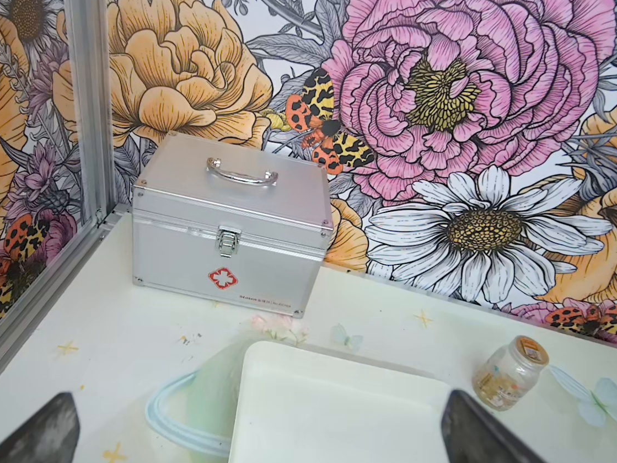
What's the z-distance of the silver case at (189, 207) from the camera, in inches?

18.1 in

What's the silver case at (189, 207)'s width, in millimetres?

249 mm

